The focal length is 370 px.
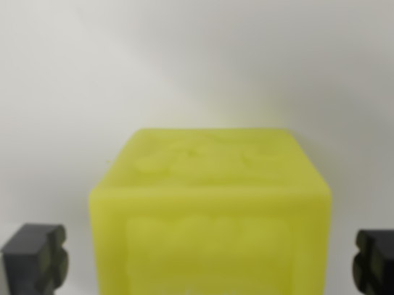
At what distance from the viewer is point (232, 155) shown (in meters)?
0.107

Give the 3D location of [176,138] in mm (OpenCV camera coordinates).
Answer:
(-7, -3, 123)

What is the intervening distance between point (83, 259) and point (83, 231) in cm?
1.2

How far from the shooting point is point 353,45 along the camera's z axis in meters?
0.123

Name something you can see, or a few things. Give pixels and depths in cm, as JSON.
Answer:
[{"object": "yellow cube", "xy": [209, 222], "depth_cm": 8.9}]

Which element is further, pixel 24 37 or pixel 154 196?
pixel 24 37

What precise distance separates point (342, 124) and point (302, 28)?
3.8cm

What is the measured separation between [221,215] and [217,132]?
47 millimetres

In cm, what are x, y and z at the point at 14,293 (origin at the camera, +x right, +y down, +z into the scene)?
(-4.3, 3.5, 9.1)

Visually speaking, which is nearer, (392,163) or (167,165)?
(167,165)

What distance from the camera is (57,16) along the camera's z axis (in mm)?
124

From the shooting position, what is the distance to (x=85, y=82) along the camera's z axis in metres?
0.131

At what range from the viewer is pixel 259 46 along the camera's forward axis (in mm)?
125

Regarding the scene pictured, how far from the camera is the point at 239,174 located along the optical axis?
9.4 cm

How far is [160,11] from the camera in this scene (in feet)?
0.402

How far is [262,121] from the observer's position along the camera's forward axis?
0.434ft

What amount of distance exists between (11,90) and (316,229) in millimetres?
111
